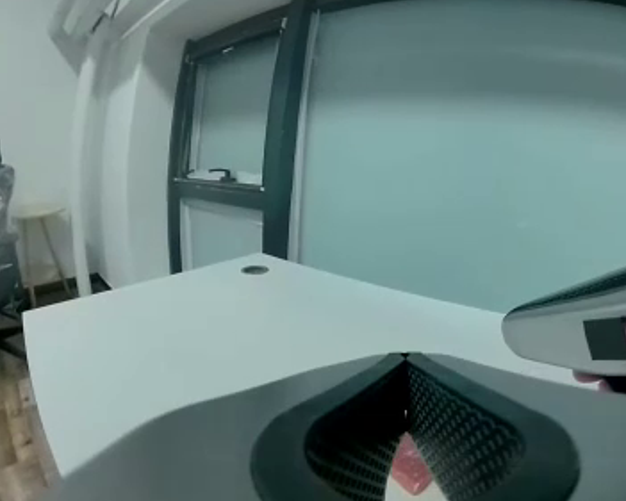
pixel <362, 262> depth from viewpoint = 104.6 cm
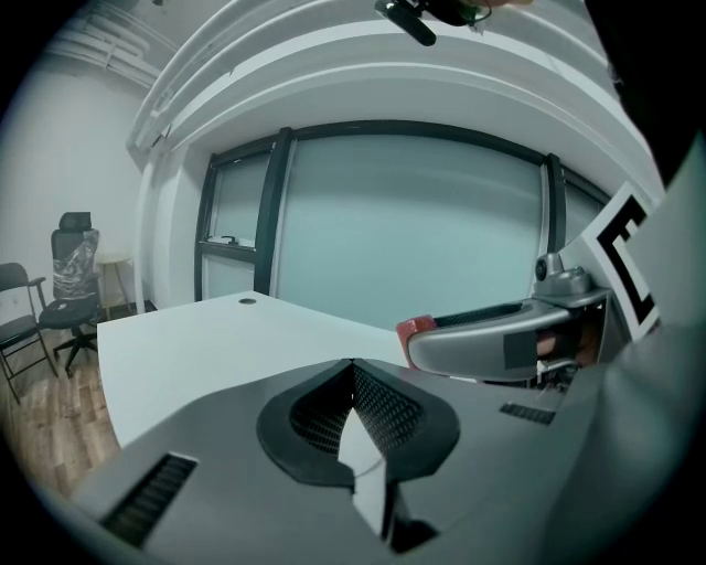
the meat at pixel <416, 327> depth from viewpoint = 12.1 cm
